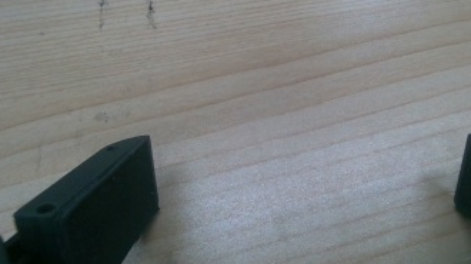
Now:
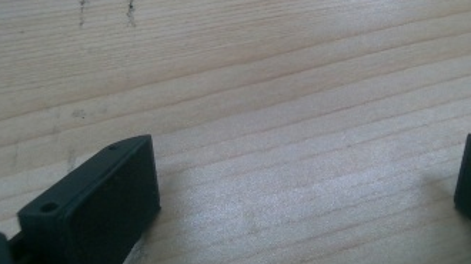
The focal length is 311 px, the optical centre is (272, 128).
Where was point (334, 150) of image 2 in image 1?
[361, 155]
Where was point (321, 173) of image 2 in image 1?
[349, 179]
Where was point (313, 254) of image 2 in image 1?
[343, 261]
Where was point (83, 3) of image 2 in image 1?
[102, 4]
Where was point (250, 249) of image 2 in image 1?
[280, 255]
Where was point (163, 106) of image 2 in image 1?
[187, 109]
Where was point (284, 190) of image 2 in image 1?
[312, 196]
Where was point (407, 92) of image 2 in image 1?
[432, 96]
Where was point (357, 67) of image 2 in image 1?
[381, 71]
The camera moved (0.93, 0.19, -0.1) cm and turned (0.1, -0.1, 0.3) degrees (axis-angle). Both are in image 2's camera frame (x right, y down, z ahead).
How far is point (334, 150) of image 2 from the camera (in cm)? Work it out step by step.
Match in image 1: (361, 155)
Lens distortion: small
Without the rotation = (361, 155) rotated by (-0.1, 0.1, -0.3) degrees = (362, 155)
Parallax in x = 362 - 334 = 28 px
Pixels from centre = 362 - 272 = 90 px
Depth = (focal length · move right - pixels from centre · move ahead) / parallax = (311 · 0.93 - 90 · (-0.1)) / 28 = (289.23 - (-9)) / 28 = 298.23 / 28 = 10.7 cm
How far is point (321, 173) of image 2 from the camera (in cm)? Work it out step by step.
Match in image 1: (349, 179)
Lens distortion: small
Without the rotation = (349, 179) rotated by (-0.1, 0.1, -0.3) degrees = (350, 179)
Parallax in x = 350 - 321 = 29 px
Pixels from centre = 350 - 272 = 78 px
Depth = (focal length · move right - pixels from centre · move ahead) / parallax = (311 · 0.93 - 78 · (-0.1)) / 29 = (289.23 - (-7.8)) / 29 = 297.03 / 29 = 10.2 cm
